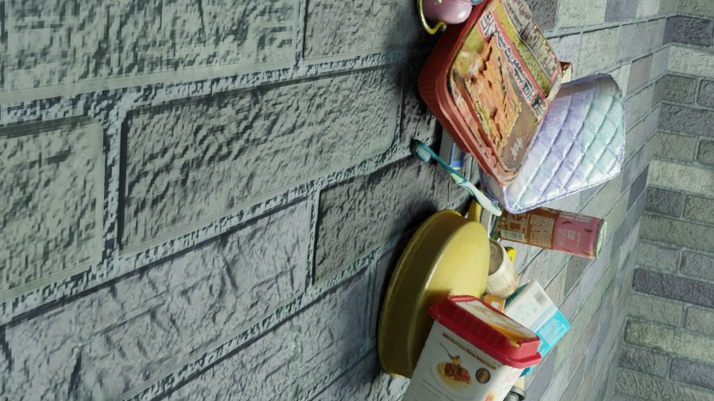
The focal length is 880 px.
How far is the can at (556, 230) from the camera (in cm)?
123.2
